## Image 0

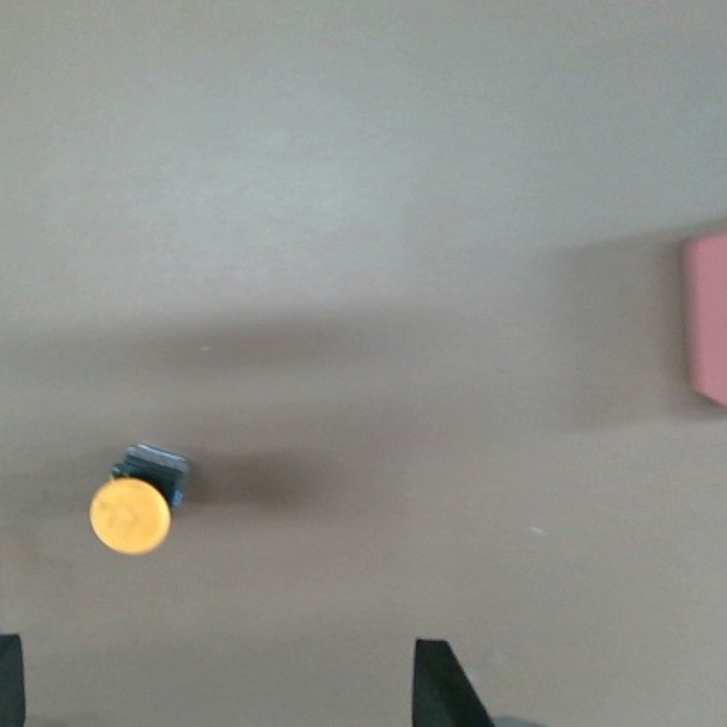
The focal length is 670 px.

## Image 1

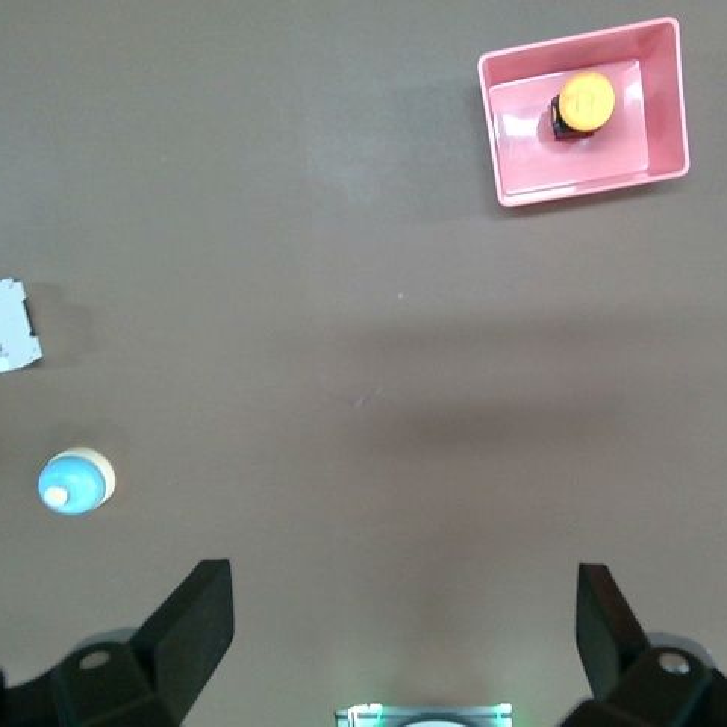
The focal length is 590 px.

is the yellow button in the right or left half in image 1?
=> right
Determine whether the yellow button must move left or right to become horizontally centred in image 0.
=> right
